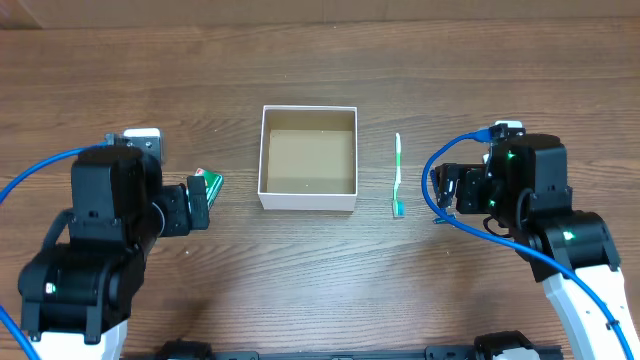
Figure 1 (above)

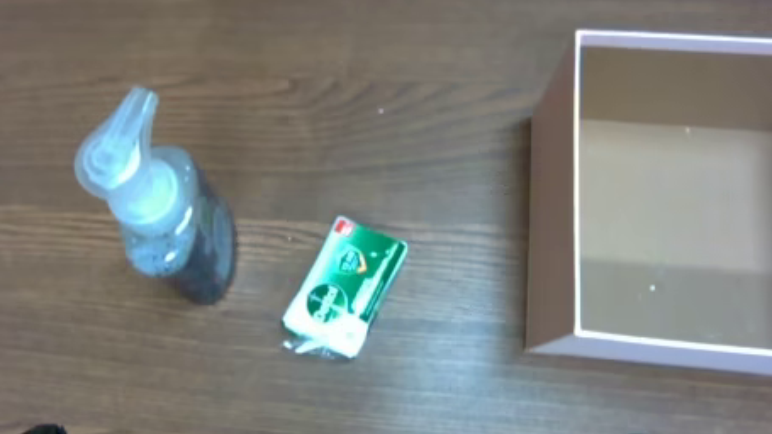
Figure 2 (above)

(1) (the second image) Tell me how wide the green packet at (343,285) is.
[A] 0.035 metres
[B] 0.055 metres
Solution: [B] 0.055 metres
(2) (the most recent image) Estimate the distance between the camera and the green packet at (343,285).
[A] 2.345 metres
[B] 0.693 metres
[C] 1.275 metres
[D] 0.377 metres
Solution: [D] 0.377 metres
